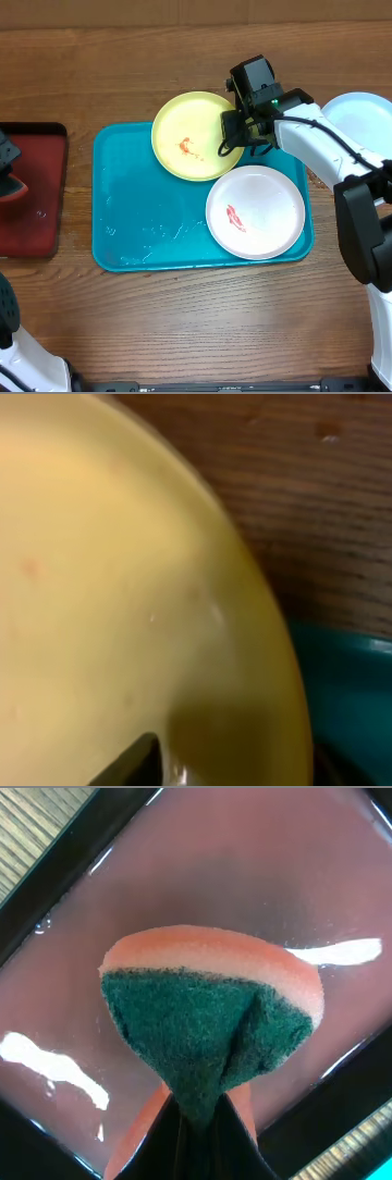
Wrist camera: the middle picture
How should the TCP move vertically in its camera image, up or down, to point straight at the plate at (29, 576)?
up
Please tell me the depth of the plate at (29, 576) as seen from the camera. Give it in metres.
0.105
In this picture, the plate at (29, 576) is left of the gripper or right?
left
